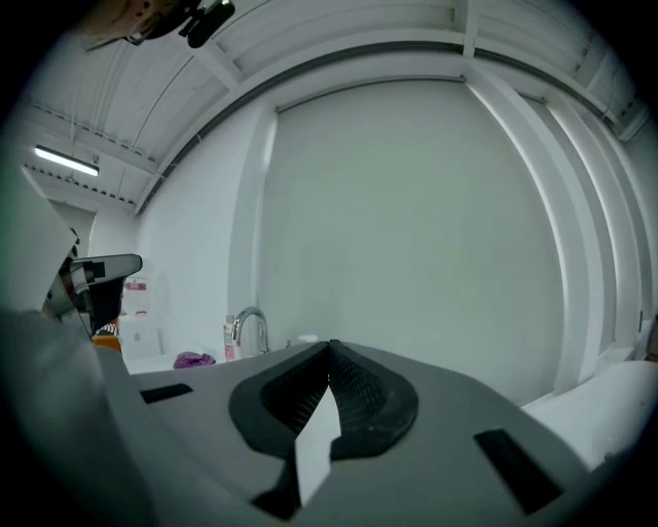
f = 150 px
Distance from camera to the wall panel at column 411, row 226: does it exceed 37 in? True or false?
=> false
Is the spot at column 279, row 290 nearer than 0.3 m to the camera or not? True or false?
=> false
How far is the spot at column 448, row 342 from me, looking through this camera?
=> It's about 443 mm away.
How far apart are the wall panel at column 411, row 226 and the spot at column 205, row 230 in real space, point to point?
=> Roughly 1030 mm in a straight line.
